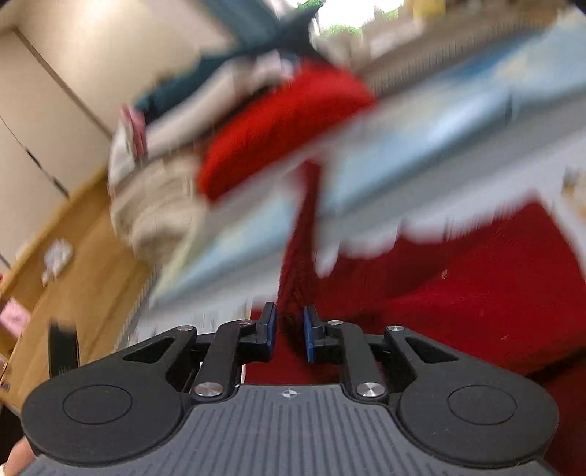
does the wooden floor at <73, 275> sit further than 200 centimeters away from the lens No.
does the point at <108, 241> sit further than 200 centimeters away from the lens No.
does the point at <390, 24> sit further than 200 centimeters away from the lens No.
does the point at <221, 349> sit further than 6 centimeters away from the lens Yes.
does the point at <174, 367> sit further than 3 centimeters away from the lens Yes.
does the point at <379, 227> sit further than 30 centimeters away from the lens Yes.
